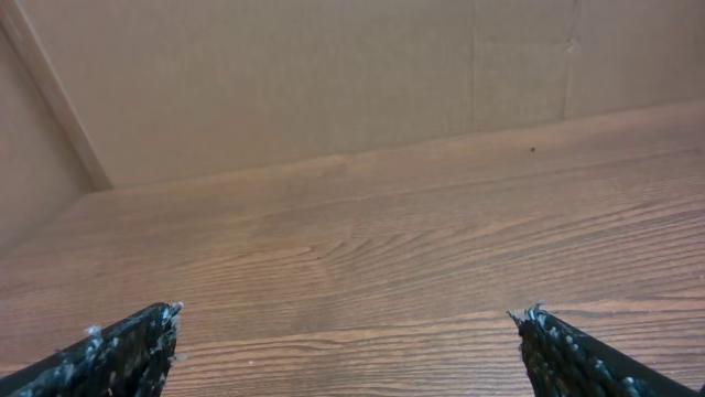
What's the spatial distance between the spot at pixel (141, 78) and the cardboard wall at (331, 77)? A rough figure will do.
Around 31 cm, point to point.
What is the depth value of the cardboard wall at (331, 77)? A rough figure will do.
I'd estimate 57 cm.
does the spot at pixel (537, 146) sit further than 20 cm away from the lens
yes
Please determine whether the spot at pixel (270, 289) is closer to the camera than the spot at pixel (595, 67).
yes
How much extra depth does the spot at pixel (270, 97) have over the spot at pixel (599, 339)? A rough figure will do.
The spot at pixel (270, 97) sits 33 cm further back.
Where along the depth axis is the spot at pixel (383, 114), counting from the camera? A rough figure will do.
59 cm.
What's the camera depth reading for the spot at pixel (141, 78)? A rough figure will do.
The depth is 58 cm.
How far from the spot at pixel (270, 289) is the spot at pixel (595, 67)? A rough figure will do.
I'd say 57 cm.
